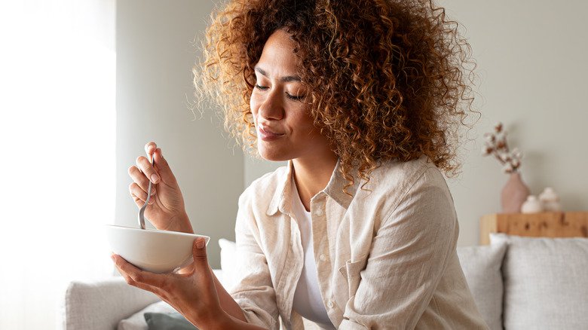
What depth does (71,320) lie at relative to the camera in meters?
1.99

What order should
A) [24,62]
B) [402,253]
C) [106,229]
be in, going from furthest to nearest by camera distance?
[24,62]
[402,253]
[106,229]

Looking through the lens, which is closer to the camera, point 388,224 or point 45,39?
point 388,224

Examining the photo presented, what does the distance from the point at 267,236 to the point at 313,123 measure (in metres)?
0.35

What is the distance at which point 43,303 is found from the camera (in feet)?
8.13

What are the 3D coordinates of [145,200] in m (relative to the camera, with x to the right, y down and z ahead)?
(-0.31, 0.07, 1.32)

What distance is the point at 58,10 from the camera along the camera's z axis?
257cm

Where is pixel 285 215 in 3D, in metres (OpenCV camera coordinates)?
(-0.02, 0.13, 1.59)

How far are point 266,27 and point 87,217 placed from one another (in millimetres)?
1469

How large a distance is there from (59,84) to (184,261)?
5.67ft

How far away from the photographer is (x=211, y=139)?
11.8ft

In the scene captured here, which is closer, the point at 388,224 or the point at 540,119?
the point at 388,224

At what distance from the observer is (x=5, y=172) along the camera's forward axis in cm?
235

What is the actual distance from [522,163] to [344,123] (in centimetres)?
233

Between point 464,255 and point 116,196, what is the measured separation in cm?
157

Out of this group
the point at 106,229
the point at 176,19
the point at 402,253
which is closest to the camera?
the point at 106,229

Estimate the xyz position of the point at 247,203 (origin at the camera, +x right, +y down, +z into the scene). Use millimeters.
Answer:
(-122, 100, 1681)

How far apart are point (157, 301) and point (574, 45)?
2.47 meters

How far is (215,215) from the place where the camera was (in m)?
3.60

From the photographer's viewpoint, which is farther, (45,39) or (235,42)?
(45,39)

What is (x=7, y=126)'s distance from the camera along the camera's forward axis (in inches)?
93.1

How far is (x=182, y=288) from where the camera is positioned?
3.77 ft

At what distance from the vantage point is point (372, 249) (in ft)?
4.61
